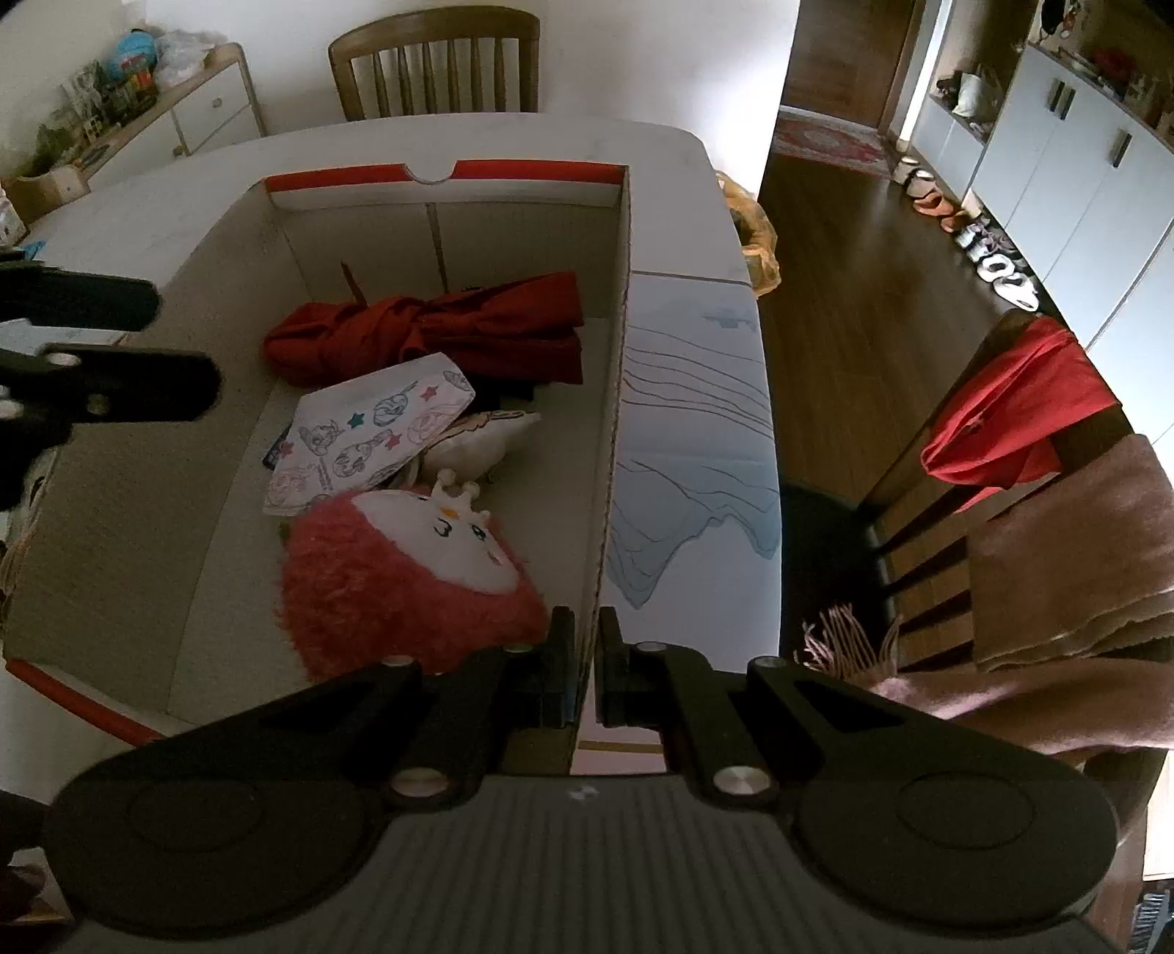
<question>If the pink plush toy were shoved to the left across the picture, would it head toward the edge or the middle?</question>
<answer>the edge</answer>
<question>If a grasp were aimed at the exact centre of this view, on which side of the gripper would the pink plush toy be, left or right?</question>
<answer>left</answer>
